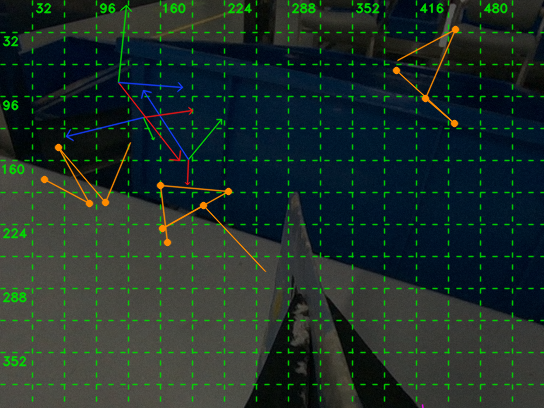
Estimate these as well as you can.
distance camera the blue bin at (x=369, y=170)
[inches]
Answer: 15.5 inches.
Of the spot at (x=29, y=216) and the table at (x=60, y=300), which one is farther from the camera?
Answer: The spot at (x=29, y=216).
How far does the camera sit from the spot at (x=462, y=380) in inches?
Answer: 11.0 inches.
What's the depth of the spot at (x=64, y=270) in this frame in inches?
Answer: 13.2 inches.
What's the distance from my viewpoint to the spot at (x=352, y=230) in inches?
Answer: 16.6 inches.
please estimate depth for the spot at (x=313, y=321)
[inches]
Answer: 3.4 inches.
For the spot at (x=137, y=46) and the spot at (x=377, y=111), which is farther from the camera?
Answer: The spot at (x=137, y=46).
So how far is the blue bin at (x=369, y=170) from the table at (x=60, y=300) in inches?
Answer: 10.7 inches.
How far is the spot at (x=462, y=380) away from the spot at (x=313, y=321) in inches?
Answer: 9.5 inches.
